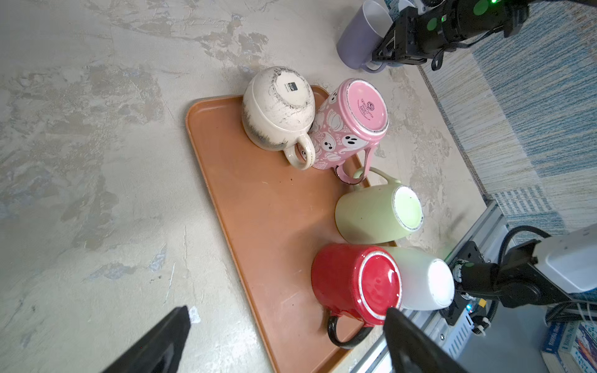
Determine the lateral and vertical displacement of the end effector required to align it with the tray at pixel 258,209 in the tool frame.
Left 3.7 centimetres, then down 8.0 centimetres.
